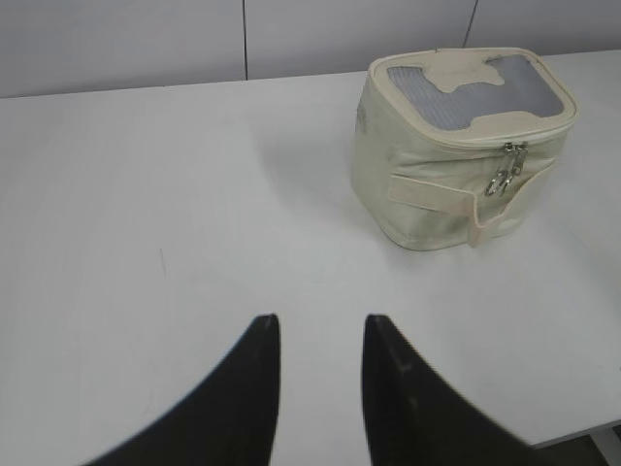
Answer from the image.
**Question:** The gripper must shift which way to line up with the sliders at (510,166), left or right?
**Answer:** Hmm, right.

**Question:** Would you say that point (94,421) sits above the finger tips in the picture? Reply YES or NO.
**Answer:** NO.

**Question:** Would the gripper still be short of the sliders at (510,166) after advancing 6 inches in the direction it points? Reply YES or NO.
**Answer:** YES

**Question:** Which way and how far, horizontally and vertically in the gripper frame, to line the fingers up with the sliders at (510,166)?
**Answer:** Go 6.5 inches to the right and 1.2 inches down.

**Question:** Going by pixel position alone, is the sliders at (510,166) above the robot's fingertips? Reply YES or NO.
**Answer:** YES.

